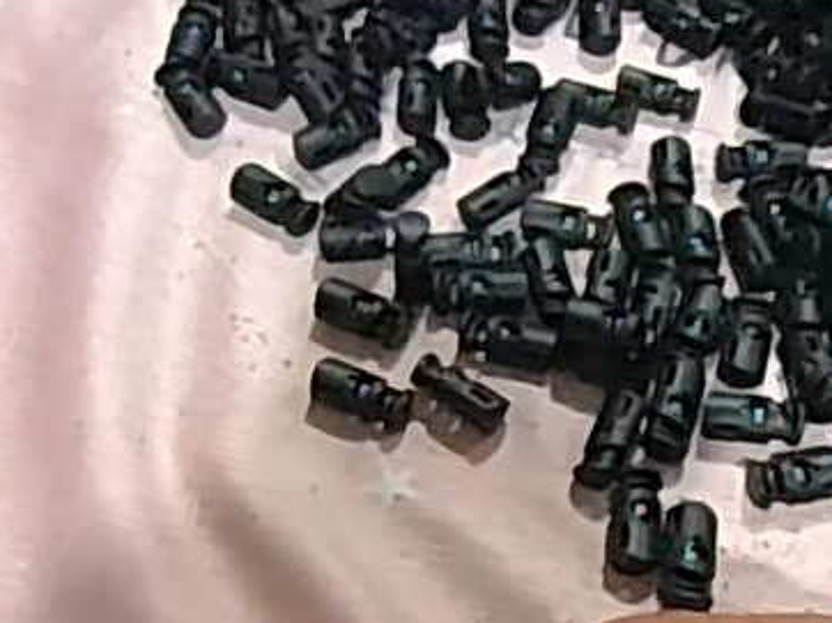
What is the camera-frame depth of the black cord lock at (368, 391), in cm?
36.1
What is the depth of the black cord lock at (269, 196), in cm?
40.3
